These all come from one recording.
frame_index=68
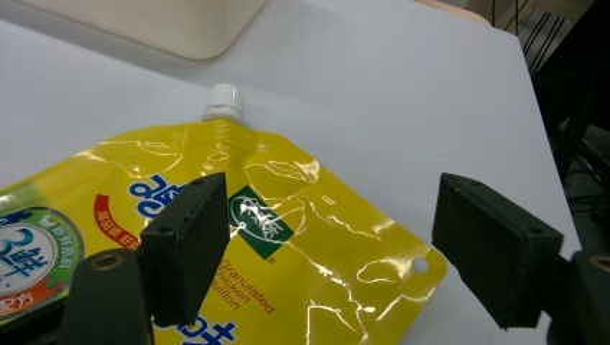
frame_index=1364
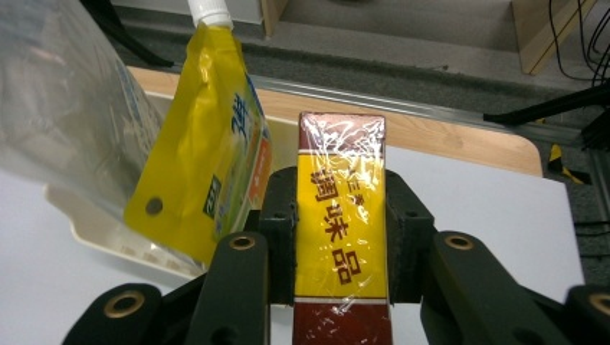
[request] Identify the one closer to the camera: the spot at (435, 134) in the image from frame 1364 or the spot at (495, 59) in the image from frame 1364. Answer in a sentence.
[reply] The spot at (435, 134) in the image from frame 1364 is nearer.
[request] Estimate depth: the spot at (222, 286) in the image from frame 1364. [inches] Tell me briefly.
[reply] Roughly 2.2 inches.
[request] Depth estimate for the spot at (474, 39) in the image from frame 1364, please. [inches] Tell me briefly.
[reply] 56.4 inches or so.
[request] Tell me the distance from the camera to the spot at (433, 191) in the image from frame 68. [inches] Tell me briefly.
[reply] About 7.0 inches from the camera.
